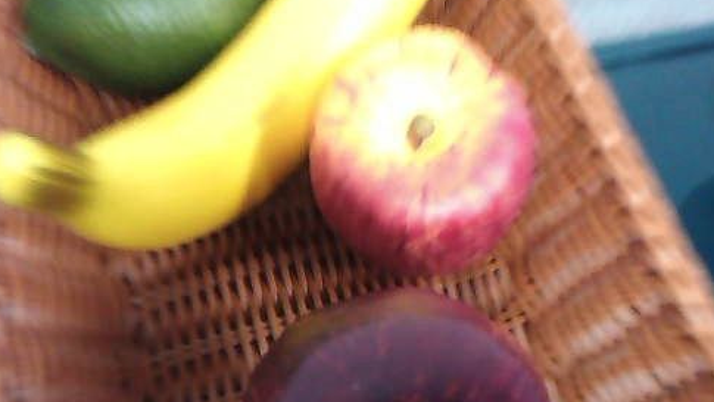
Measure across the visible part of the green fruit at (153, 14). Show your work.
Actual span ≈ 7.7 cm
Opposite edges: (21, 14), (253, 14)
Span in the image = 253 - 21 = 232 px
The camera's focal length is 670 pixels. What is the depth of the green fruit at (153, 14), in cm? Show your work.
Distance from the camera = focal length · actual span / span in the image = 670 · 7.7 / 232 = 22.2 cm
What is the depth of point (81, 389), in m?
0.187
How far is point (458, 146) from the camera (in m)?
0.188
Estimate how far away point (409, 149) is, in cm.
18.8
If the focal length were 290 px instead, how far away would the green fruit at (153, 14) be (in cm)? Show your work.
Distance from the camera = focal length · actual span / span in the image = 290 · 7.7 / 232 = 9.6 cm
